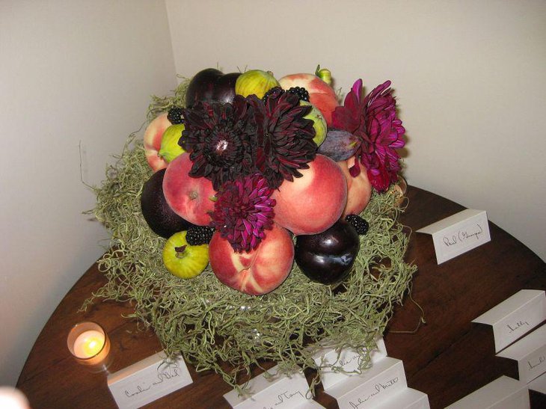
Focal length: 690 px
* **the peach at <253, 262> - width:** 0.075 m
* **the glass votive holder - width:** 0.056 m
* **sensor-to-dark plum at <160, 208> distance:** 0.661 m
* **the glass votive holder observed depth:** 0.721 m
* **distance from the white place card at <458, 233> to the yellow fig at <255, 83>:** 0.312 m
